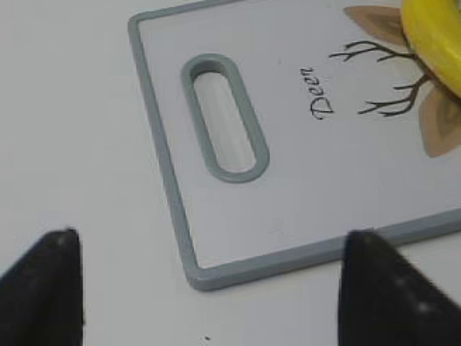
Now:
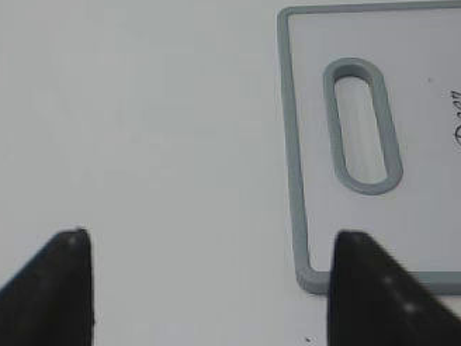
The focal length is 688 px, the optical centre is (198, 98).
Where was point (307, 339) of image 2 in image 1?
[206, 338]
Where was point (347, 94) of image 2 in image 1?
[207, 90]
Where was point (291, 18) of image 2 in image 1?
[141, 25]
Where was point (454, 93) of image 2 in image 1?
[303, 70]
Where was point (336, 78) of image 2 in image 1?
[194, 76]
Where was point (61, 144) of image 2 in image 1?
out of view
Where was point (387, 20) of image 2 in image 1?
[231, 11]
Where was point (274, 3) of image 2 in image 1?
[122, 13]
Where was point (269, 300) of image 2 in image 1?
[163, 307]
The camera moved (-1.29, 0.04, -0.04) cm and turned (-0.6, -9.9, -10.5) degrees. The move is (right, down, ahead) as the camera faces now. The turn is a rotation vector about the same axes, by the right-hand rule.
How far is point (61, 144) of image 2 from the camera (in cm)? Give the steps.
In image 1: out of view, so can't triangulate
Depth by eye ≈ 45.8 cm
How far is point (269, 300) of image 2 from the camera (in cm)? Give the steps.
In image 1: (163, 307)
Lens distortion: small
With the camera's turn undone = (163, 307) rotated by (0.6, 9.9, 10.5) degrees = (245, 300)
Disparity in x = 245 - 269 = -24 px
Pixels from centre = 245 - 198 = 47 px
Depth = (focal length · move right - pixels from centre · move ahead) / disparity = (688 · (-1.29) - 47 · (-0.04)) / (-24) = (-887.52 - (-1.88)) / (-24) = -885.64 / (-24) = 36.9 cm
